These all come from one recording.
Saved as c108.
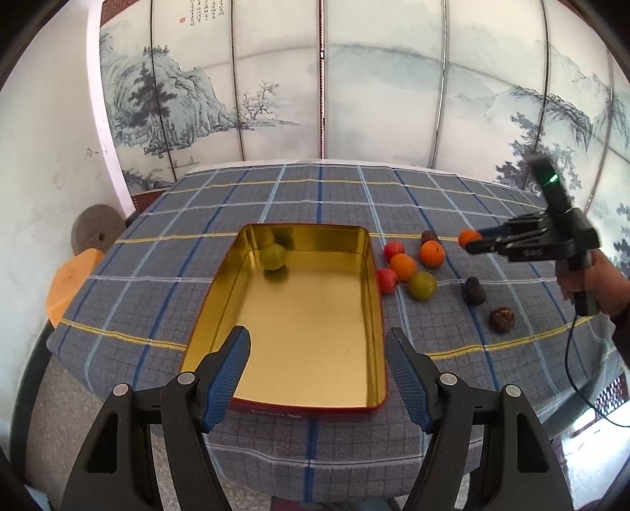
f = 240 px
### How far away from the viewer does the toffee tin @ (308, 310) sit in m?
0.285 m

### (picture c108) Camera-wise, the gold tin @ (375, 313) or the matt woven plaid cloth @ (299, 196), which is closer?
the gold tin

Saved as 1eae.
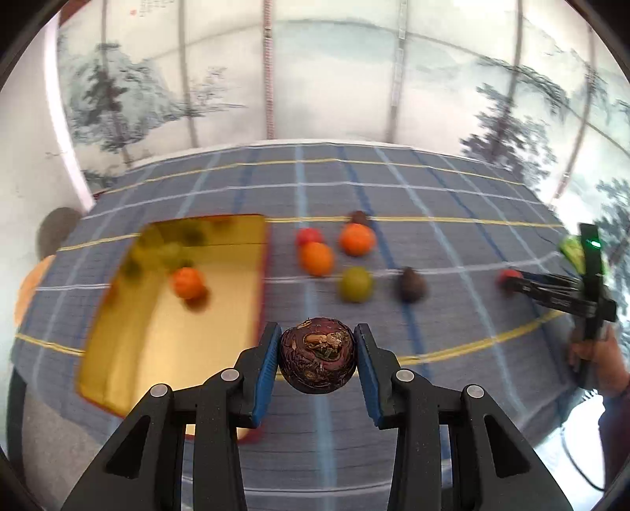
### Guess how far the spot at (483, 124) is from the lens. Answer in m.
0.705 m

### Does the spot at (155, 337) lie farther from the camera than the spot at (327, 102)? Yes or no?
no

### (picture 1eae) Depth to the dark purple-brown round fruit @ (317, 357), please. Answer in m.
0.094 m

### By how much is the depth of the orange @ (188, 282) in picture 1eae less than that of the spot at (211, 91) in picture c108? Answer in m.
0.699 m

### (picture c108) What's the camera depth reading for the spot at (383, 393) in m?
0.165 m

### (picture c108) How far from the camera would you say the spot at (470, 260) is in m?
0.347 m

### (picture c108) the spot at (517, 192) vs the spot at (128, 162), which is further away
the spot at (128, 162)

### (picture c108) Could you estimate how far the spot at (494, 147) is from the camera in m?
0.756 m

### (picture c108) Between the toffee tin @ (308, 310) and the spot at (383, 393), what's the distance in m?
0.142 m

